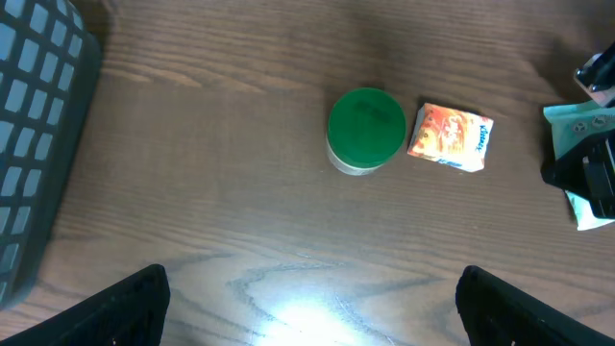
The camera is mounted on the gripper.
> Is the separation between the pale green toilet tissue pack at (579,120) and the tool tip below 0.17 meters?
No.
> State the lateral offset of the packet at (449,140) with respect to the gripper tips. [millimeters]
Right 138 millimeters.
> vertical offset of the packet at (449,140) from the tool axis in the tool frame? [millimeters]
Down 35 millimeters.
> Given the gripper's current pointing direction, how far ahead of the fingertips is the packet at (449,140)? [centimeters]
About 22.1 centimeters.
